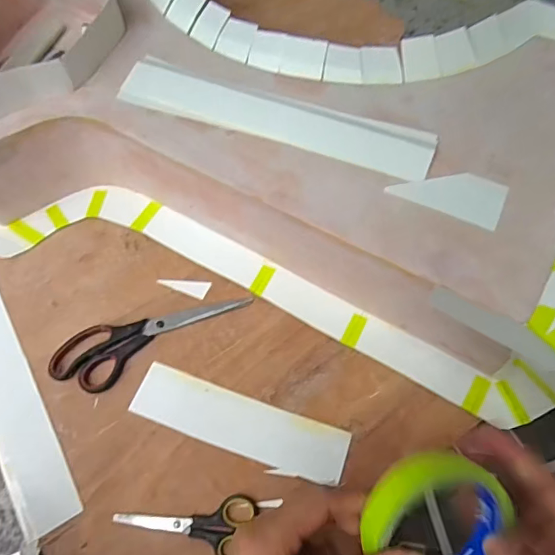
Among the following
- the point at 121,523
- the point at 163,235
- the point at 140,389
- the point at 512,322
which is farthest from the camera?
the point at 163,235

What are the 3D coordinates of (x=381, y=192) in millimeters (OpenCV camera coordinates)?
(107, -87, 482)

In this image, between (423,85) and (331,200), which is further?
(423,85)

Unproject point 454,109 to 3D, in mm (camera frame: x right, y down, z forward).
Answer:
(199, -189, 532)

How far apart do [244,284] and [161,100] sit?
0.24 meters

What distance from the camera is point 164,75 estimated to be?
0.57m

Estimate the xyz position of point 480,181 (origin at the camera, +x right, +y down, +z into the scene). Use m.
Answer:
(0.209, -0.098, 0.486)

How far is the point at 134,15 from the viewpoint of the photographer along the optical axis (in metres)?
0.62

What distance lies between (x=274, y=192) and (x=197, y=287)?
0.575 feet

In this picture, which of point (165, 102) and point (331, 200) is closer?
point (331, 200)

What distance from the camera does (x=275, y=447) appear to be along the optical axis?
50.2 cm

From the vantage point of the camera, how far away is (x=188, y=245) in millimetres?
617

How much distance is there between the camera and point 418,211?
47.4 centimetres

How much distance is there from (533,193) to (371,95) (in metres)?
0.21

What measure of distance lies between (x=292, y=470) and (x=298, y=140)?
0.36 metres

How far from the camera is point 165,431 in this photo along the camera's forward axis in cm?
51.2

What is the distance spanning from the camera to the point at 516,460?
0.29 meters

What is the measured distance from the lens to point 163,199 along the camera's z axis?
2.067ft

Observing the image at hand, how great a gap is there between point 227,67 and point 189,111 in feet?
0.27

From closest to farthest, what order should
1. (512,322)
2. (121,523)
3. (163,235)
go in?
(512,322)
(121,523)
(163,235)

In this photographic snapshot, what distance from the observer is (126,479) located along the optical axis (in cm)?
48.7

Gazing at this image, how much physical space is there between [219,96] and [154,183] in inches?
5.52

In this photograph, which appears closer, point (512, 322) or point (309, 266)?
point (512, 322)
